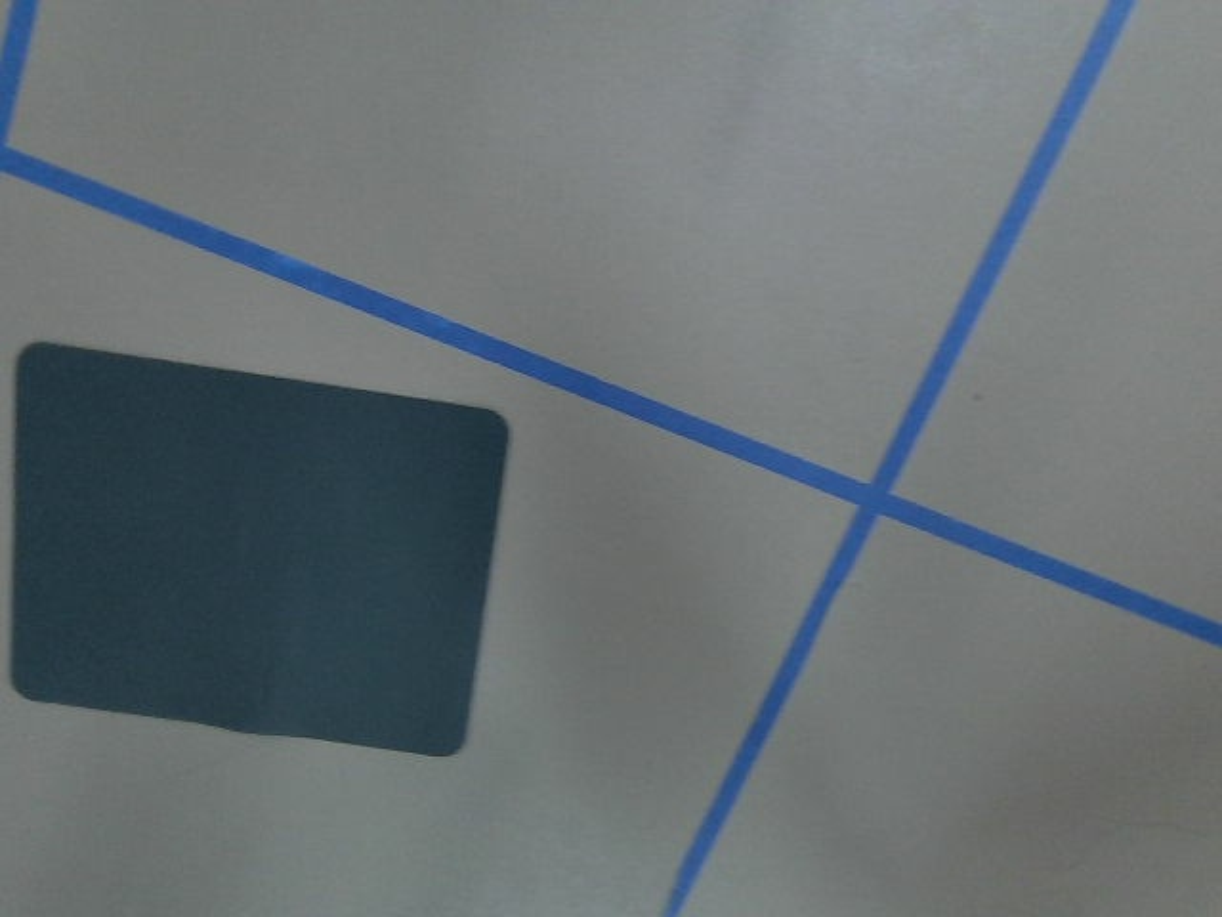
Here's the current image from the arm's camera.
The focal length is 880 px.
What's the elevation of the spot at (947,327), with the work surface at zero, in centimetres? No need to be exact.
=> 0 centimeters.
